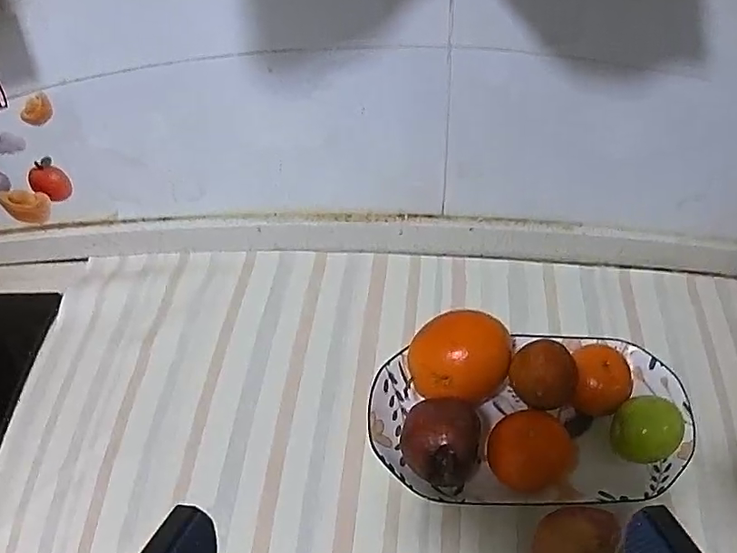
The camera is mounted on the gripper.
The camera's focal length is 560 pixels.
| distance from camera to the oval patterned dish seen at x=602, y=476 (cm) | 43 |
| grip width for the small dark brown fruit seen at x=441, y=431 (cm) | 6 |
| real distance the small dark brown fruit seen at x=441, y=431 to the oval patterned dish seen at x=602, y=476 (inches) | 6 |
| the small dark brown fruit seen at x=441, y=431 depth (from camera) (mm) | 385 |
